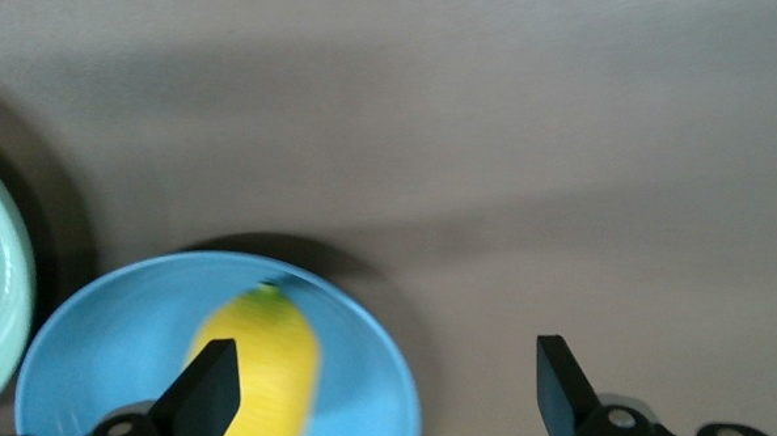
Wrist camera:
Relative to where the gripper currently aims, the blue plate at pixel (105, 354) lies 0.15 m left and 0.05 m down.
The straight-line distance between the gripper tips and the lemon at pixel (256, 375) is 0.09 m.
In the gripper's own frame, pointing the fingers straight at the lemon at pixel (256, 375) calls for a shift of 0.06 m left and 0.04 m down.
